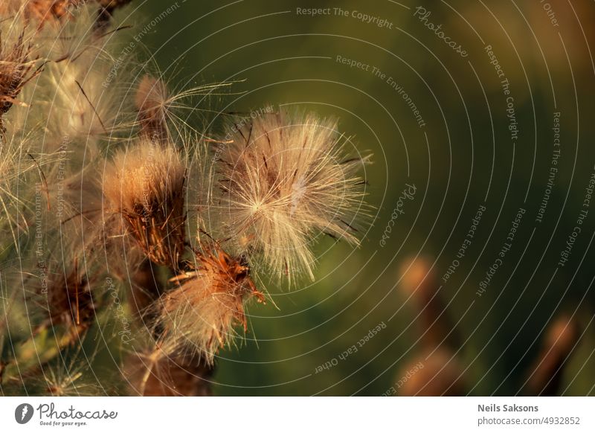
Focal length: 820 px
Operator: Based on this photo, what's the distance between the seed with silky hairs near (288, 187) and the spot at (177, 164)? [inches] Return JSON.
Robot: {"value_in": 0.8}
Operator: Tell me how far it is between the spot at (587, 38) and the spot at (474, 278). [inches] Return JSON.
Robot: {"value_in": 1.8}
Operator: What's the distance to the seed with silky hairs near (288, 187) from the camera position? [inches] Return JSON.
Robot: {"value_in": 5.4}
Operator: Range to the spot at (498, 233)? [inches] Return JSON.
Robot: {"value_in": 5.7}
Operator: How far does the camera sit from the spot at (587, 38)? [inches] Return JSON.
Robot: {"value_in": 5.7}
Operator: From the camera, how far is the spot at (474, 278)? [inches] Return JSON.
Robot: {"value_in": 5.7}
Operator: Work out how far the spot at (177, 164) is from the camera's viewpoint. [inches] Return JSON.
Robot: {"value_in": 5.5}
